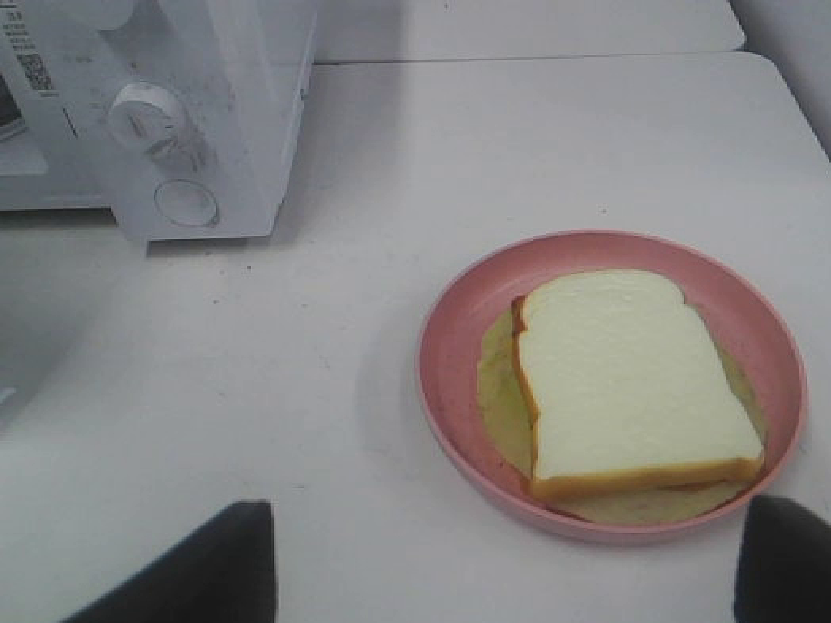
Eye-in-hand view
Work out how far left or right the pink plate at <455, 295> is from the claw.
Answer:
Left by 0.023 meters
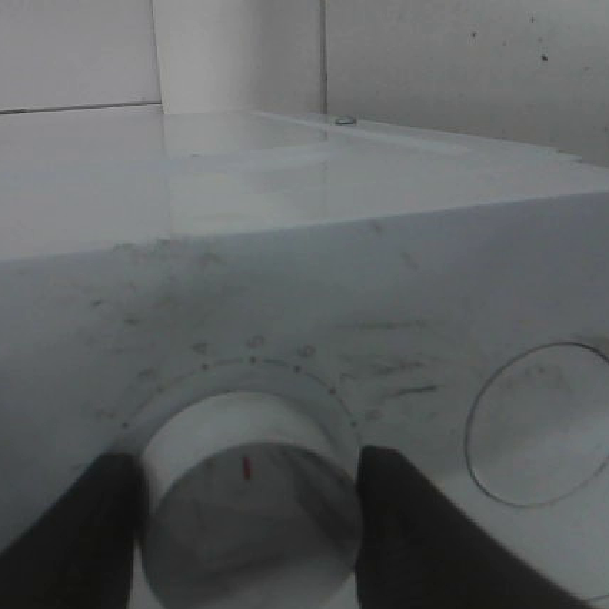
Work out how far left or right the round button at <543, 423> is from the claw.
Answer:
Right by 0.060 meters
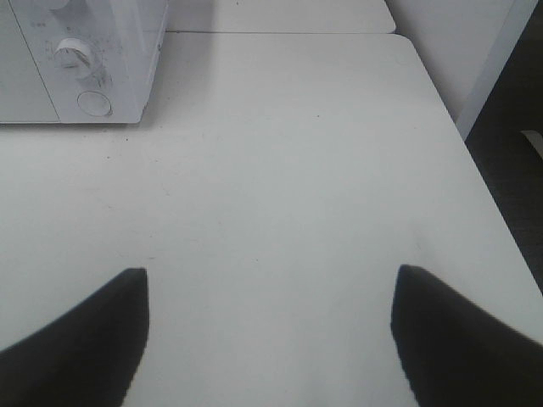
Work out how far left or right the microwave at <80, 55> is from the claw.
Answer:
Left by 0.182 meters
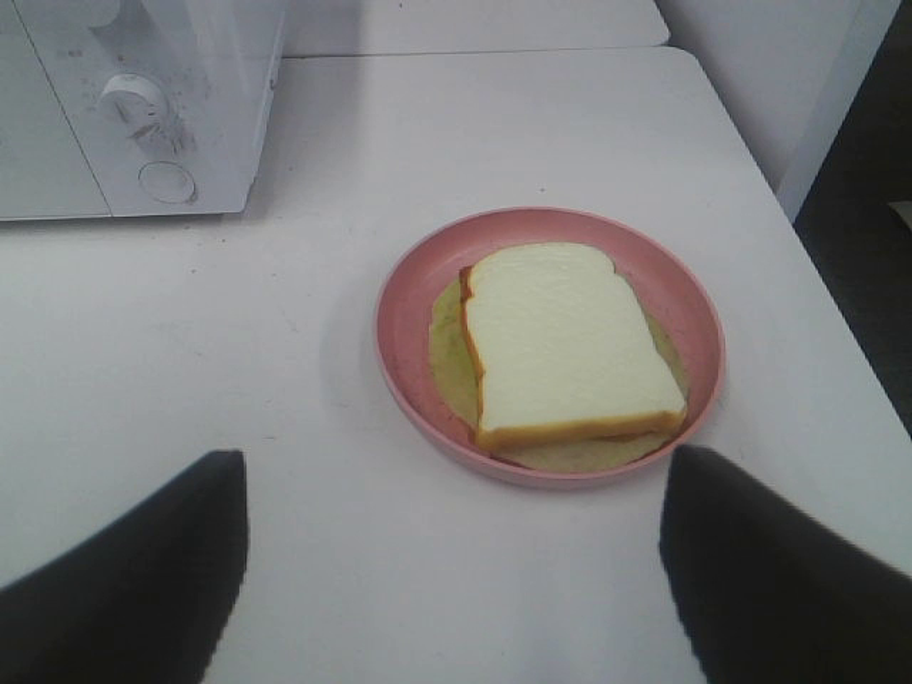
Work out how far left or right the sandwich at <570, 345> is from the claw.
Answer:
Right by 0.068 meters
